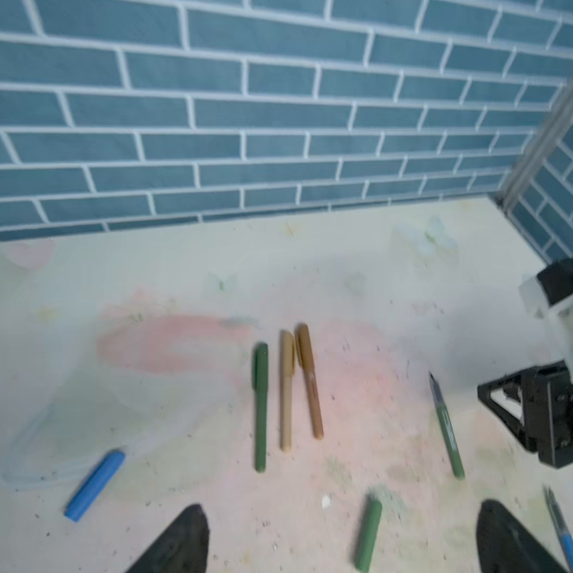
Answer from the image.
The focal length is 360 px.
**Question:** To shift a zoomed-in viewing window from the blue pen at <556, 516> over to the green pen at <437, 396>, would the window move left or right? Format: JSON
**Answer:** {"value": "left"}

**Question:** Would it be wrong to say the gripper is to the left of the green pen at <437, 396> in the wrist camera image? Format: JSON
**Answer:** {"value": "no"}

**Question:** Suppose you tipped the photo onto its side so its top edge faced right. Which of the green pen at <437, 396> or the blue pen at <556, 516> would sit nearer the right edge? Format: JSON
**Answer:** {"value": "the green pen"}

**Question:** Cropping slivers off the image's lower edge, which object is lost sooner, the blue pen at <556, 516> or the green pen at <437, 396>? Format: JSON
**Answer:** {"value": "the blue pen"}

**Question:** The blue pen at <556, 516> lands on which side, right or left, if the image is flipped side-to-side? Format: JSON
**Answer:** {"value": "left"}

